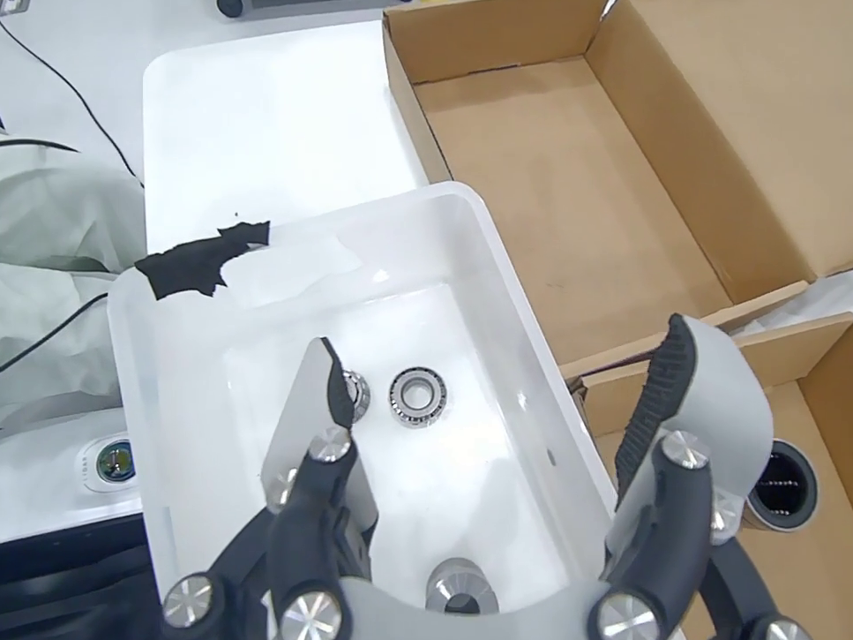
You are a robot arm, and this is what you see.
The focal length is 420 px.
Not the length, the width: how wide is the bearing seen at (416, 397) in cm?
approximately 3.7 cm
Estimate the distance from the camera to the bearing seen at (416, 397). Measure in cm.
approximately 28.5 cm
What is the distance between the metal sleeve seen at (463, 583) and the bearing seen at (416, 397), measured point to point in cm?
approximately 11.8 cm
